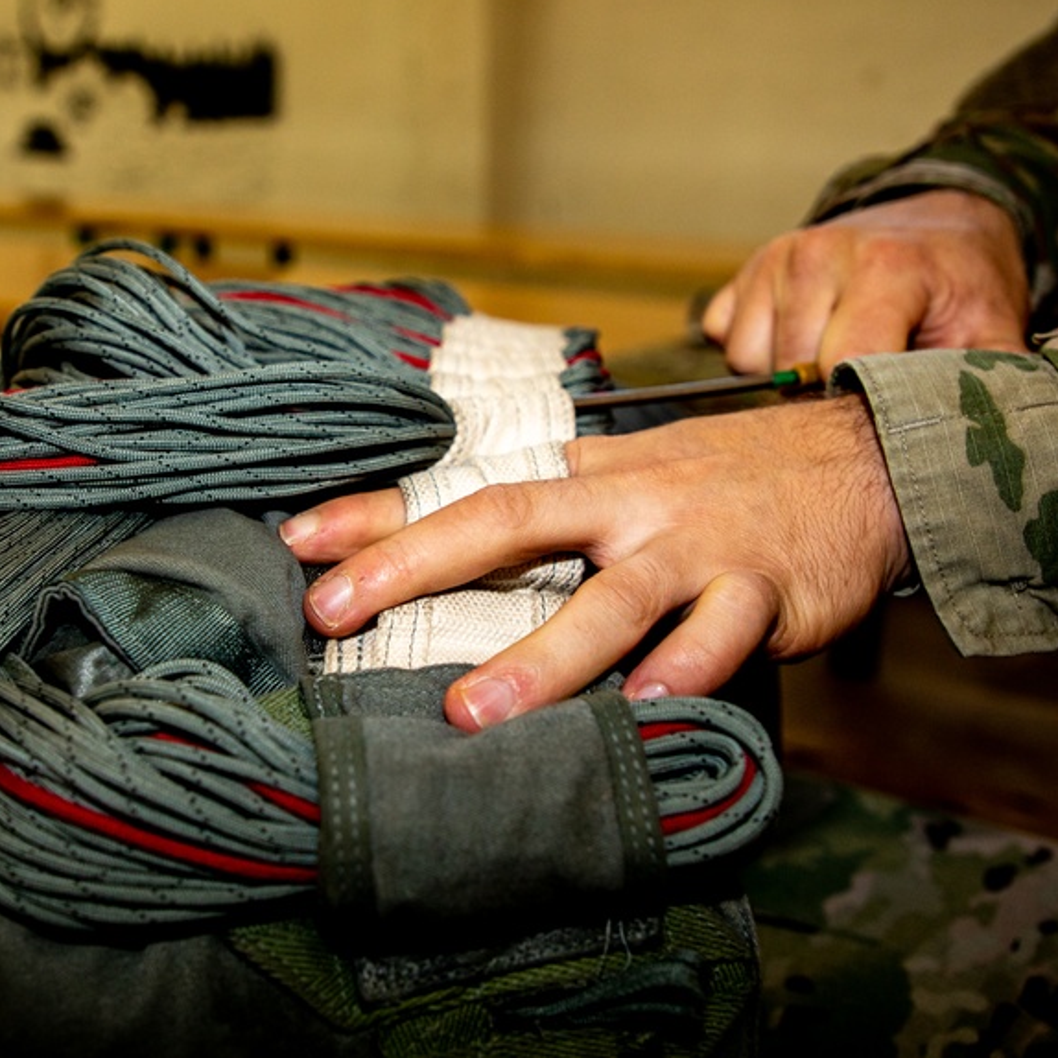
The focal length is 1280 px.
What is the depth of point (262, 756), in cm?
29.1
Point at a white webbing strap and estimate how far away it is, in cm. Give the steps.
Position in the image: (480, 456)
Opposite edges: (439, 662), (524, 327)
Apparent size = sqrt((524 - 439)^2 + (662 - 327)^2) = 346 px
Real size ≈ 11.0 cm
Depth = focal length * real size / apparent size = 1280 * 11.0 / 346 = 40.7 cm
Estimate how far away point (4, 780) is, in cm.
29.6
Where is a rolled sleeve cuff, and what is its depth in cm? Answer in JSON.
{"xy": [996, 494], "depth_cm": 38.3}
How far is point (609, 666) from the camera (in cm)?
34.3
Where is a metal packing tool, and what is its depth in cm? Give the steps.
Position in the image: (703, 389)
Opposite edges: (572, 402), (819, 376)
Apparent size = sqrt((819 - 572)^2 + (402 - 376)^2) = 248 px
Real size ≈ 8.9 cm
Depth = focal length * real size / apparent size = 1280 * 8.9 / 248 = 45.9 cm
